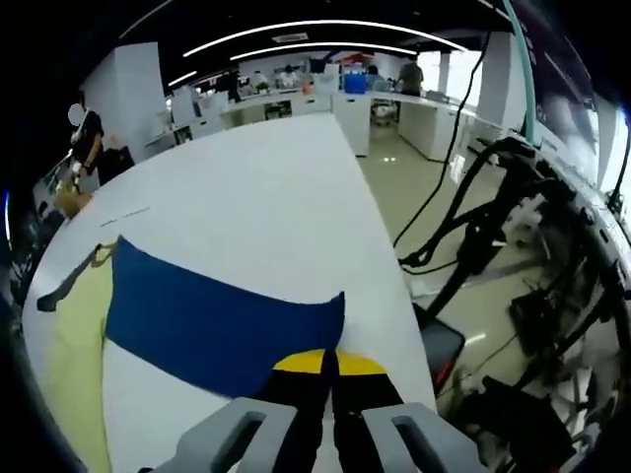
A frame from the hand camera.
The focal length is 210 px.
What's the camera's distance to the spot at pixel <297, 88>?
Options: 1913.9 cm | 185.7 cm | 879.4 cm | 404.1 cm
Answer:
404.1 cm
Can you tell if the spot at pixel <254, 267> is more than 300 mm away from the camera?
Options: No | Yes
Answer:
No
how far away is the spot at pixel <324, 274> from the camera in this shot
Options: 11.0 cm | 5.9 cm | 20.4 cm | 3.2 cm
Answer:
20.4 cm
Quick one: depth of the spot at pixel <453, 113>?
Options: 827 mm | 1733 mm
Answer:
1733 mm
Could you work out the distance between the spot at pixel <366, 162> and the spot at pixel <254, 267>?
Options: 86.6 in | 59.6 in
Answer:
86.6 in
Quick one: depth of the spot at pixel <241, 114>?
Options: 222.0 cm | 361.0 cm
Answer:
222.0 cm
